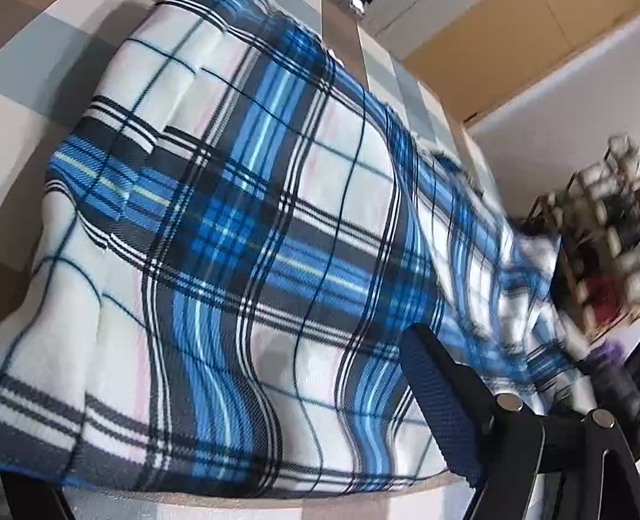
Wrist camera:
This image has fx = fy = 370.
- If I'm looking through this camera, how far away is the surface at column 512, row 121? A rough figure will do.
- 203cm
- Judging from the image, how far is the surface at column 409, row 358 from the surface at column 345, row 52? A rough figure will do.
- 34cm
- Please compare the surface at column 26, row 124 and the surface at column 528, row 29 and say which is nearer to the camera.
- the surface at column 26, row 124
